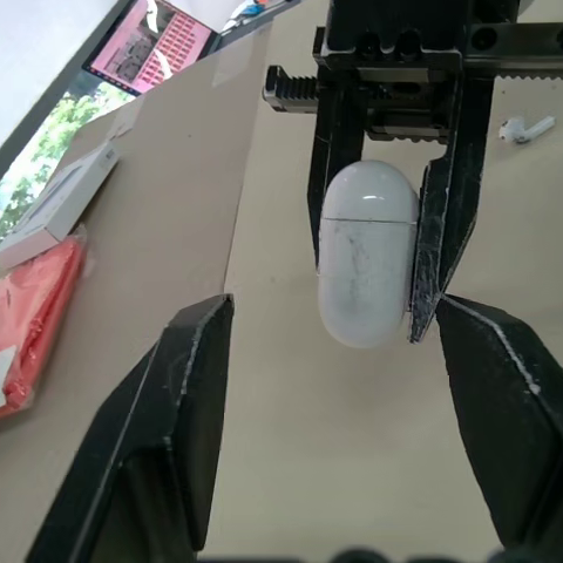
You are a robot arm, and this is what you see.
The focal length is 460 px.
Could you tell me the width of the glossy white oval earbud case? The width across the glossy white oval earbud case works out to 2.4 centimetres.
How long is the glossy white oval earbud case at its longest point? Measured along its longest side, the glossy white oval earbud case is about 4.8 centimetres.
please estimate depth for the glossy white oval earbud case The glossy white oval earbud case sits 11.3 centimetres from the camera.
